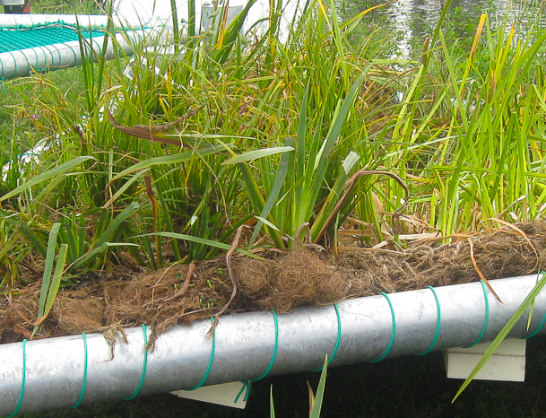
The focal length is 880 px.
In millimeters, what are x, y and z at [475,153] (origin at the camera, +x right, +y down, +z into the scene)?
(668, -183, 2950)

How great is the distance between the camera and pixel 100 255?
243 cm

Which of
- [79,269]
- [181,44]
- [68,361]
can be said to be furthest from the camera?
[181,44]

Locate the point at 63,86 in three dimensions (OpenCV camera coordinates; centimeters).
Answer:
(-152, -89, 627)

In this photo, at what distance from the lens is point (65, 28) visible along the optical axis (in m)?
5.05

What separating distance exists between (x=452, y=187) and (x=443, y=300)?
0.63 m

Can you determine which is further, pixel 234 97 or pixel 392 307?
pixel 234 97

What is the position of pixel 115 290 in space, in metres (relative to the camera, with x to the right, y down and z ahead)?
(-0.42, 0.21, 2.30)

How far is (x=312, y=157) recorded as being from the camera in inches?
92.7

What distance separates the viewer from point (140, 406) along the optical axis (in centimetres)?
311

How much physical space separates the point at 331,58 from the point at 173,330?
1.24 m

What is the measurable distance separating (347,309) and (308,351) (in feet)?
0.48

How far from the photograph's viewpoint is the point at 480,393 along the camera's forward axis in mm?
3061

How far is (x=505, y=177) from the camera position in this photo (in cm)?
292

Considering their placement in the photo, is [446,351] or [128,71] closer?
[446,351]

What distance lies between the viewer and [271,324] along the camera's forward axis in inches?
83.7

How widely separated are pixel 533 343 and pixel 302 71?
4.47ft

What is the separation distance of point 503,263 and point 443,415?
0.72 m

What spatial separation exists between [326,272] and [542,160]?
3.92 ft

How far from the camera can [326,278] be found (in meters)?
2.17

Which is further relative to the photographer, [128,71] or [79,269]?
[128,71]

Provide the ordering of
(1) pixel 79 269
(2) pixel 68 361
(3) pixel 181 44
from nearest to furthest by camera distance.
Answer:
(2) pixel 68 361, (1) pixel 79 269, (3) pixel 181 44

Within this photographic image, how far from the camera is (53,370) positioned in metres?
1.97
